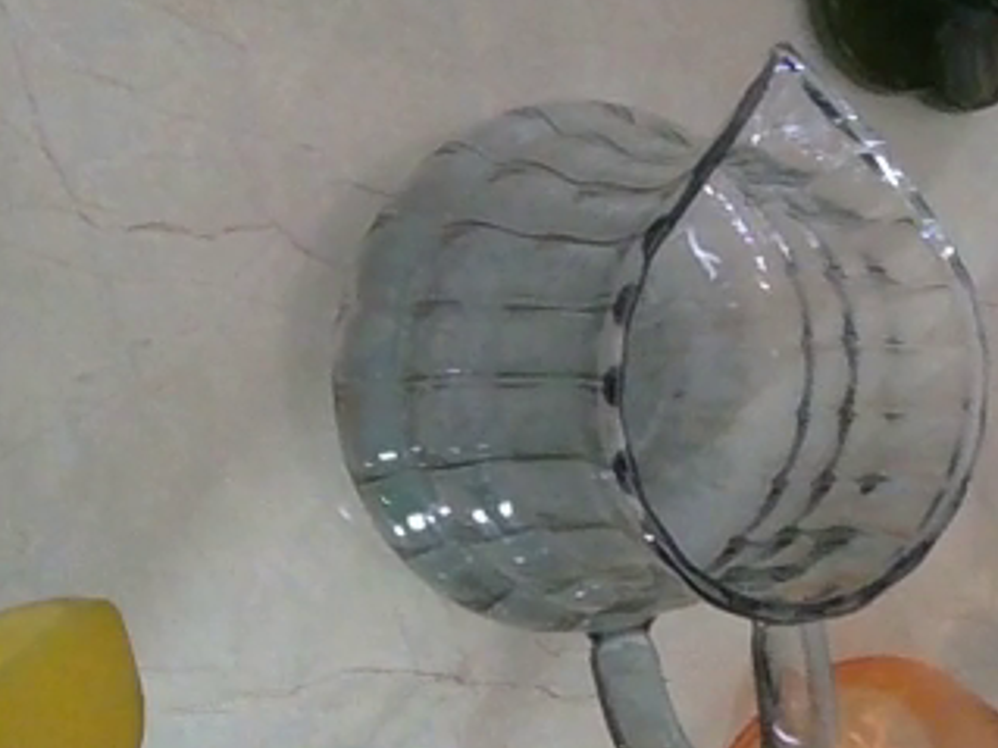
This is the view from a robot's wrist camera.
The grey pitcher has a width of 11.7 centimetres.
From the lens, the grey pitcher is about 28.9 centimetres away.
